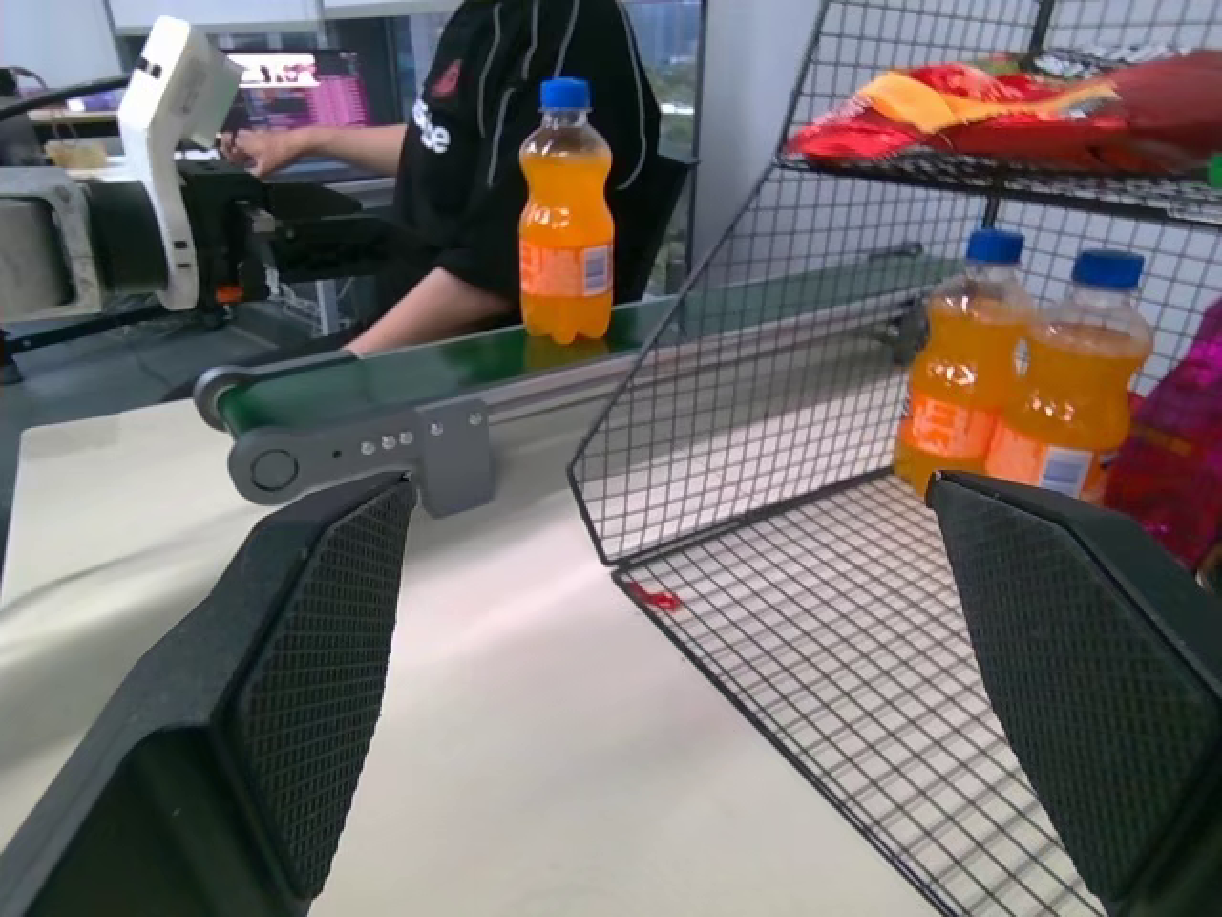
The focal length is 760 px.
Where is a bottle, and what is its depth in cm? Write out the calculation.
Position in the image: (566, 230)
Opposite edges: (567, 79), (567, 342)
Apparent size = 342 − 79 = 263 px
Real size ≈ 16.7 cm
Distance = focal length × real size ÷ apparent size = 760 × 16.7 ÷ 263 = 48.3 cm
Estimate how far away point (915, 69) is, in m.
0.312
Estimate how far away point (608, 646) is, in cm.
35.1
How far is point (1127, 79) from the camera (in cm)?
26.6
